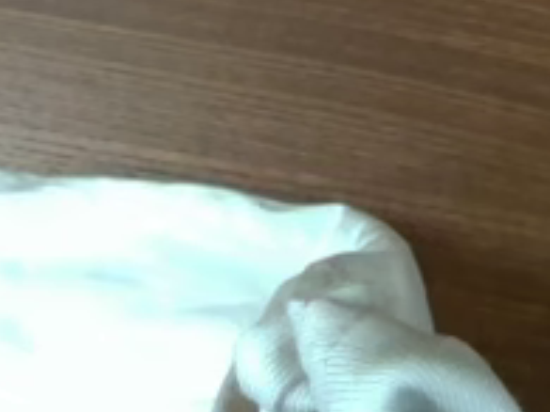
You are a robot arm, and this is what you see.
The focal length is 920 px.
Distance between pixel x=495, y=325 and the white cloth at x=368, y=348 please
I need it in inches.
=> About 7.6in
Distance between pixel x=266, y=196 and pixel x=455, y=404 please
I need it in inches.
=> About 8.4in
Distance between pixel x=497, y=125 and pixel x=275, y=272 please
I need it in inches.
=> About 3.3in
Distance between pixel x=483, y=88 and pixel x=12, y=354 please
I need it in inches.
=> About 7.0in
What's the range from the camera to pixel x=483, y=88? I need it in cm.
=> About 28.9cm
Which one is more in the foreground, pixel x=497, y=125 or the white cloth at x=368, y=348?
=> The white cloth at x=368, y=348
